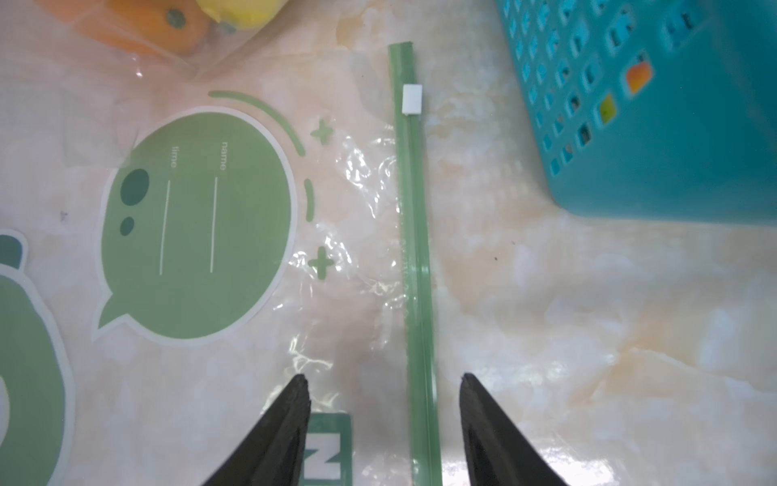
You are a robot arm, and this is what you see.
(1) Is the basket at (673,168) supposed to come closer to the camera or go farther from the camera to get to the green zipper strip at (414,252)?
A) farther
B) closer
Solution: A
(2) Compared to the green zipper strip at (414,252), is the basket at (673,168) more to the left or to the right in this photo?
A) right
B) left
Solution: A
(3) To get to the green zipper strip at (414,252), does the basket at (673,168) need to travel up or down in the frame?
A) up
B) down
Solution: B
